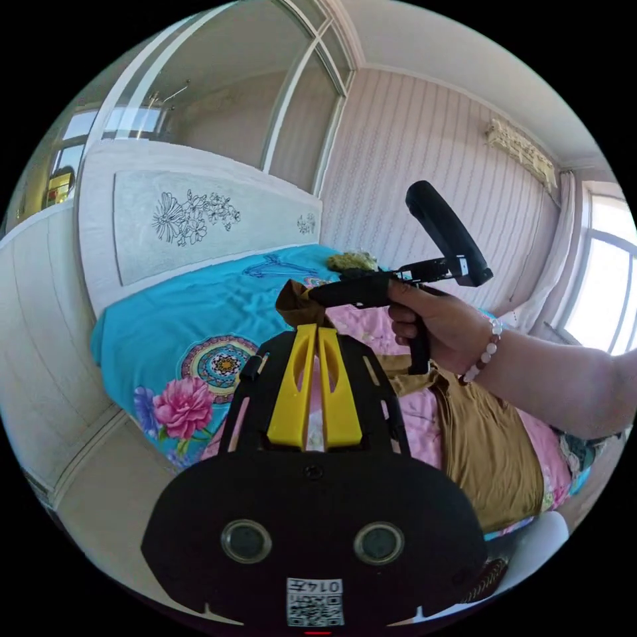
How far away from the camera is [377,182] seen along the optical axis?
1674mm

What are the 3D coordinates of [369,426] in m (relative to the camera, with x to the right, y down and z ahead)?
(0.018, 0.038, 0.063)

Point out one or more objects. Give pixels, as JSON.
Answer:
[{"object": "coffee long sleeve", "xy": [490, 444]}, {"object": "pink quilt", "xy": [537, 451]}]

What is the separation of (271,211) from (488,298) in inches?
108.14

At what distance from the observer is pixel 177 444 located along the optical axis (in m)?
0.266

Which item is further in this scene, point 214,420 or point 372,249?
point 372,249

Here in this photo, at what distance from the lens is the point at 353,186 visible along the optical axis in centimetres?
177.3

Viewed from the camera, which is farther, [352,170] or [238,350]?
[352,170]

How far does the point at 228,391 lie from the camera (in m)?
0.392

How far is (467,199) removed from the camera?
4.733 feet

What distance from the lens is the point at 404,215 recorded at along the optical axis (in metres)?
1.771

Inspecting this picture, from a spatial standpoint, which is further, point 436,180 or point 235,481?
point 436,180

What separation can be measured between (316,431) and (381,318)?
63.2cm

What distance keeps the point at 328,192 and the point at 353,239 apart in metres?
0.658

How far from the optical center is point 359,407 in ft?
0.232

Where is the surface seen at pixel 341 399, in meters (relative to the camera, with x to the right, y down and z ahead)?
(0.008, 0.031, 0.074)

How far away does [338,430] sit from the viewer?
6.3 cm

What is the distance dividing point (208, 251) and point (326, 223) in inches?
64.02
